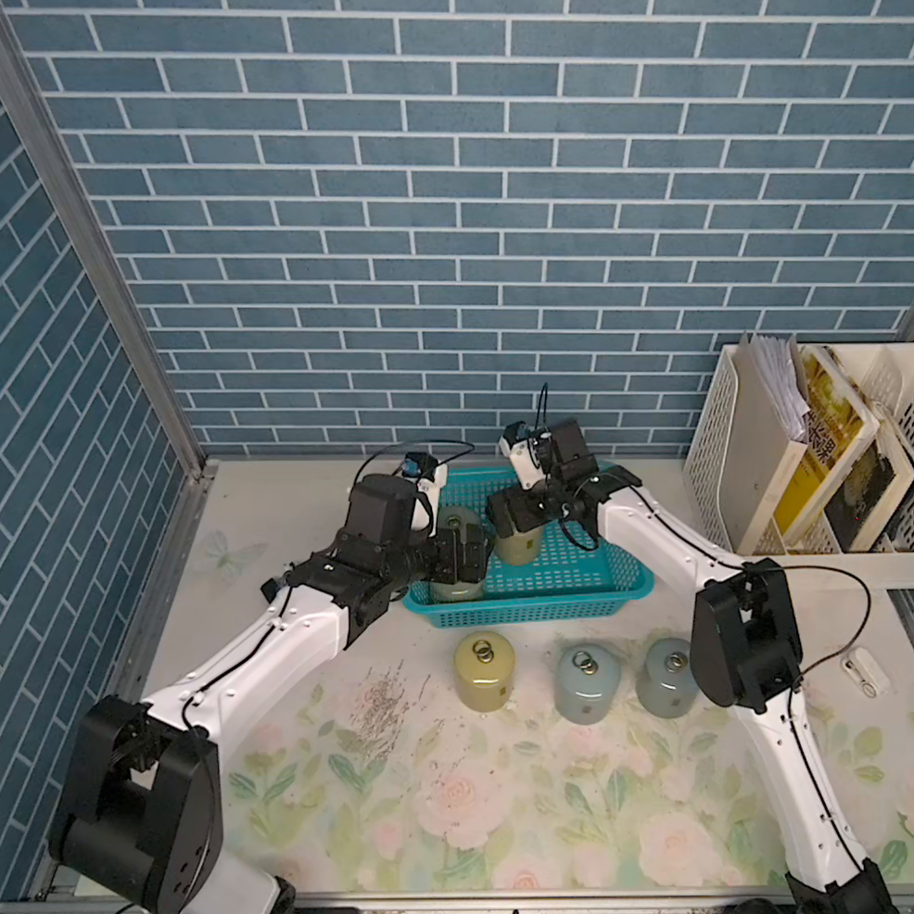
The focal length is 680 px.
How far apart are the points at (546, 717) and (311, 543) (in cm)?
47.5
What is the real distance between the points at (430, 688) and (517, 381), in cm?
53.0
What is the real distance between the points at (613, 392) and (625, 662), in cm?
45.9
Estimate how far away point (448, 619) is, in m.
0.975
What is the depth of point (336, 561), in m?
0.676
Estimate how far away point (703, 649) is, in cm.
65.1
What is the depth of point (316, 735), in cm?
91.3
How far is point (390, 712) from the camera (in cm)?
92.9
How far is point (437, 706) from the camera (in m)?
0.942
